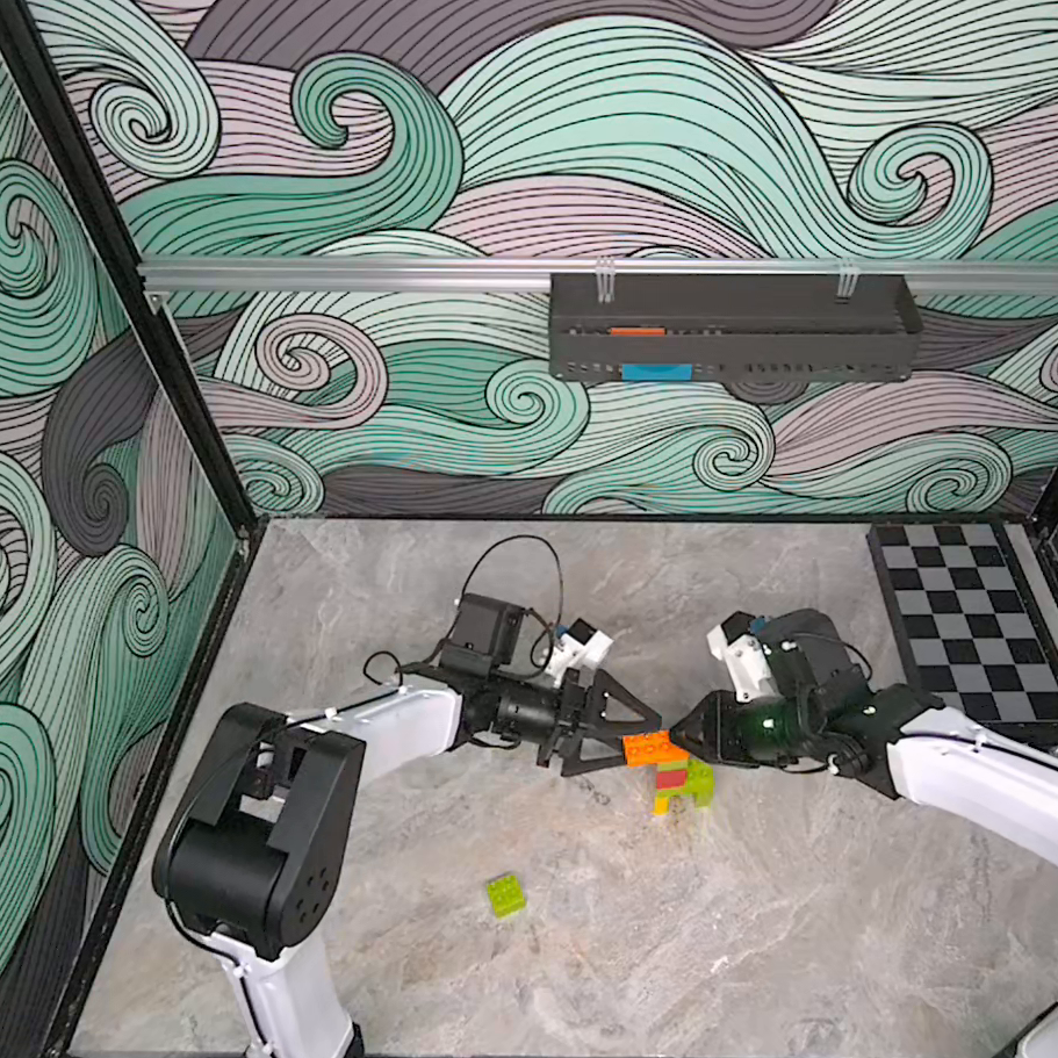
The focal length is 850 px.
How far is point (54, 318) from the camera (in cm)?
86.4
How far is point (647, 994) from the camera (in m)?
0.820
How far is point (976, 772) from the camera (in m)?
0.562
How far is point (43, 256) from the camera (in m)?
0.845
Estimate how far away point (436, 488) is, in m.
1.236
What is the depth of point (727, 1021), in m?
0.808
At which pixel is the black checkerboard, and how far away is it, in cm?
(976, 630), 106.2 cm
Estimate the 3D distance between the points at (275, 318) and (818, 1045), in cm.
100.0
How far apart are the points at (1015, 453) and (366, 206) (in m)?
0.913
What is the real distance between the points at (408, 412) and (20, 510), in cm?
48.2
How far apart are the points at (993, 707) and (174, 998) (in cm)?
92.2
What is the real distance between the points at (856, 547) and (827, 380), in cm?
24.9
